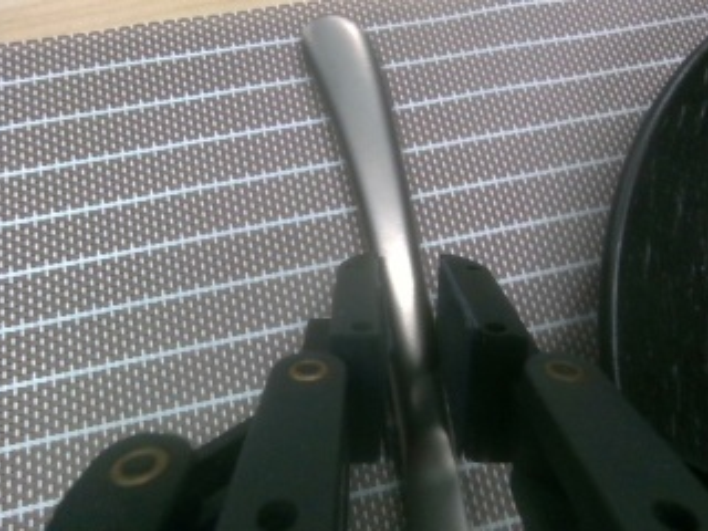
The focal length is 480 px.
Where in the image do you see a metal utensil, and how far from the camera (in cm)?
[372,151], 10.1 cm

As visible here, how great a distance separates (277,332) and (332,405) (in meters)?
0.050

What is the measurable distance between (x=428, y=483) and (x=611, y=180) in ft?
0.296

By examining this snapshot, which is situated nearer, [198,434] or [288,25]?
[198,434]

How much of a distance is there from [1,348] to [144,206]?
0.142 ft

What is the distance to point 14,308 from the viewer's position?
10.8 centimetres

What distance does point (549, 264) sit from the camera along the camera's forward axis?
0.384ft

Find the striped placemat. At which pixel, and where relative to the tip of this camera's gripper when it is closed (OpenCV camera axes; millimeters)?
(116, 222), offset (-68, -18, 0)

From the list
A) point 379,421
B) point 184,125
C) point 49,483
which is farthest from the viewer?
point 184,125

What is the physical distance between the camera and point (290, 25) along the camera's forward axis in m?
0.129

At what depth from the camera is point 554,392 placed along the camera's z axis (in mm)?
64

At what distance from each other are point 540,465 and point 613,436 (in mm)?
13

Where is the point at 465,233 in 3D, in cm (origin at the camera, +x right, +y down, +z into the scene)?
(2.7, -0.8, 11.8)

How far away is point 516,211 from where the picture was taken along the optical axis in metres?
0.120

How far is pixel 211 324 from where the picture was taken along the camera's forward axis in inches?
4.30

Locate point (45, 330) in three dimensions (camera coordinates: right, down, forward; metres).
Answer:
(-0.069, 0.015, 0.107)

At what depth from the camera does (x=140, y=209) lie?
115 millimetres

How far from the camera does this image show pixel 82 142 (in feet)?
0.387

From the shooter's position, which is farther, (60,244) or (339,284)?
(60,244)
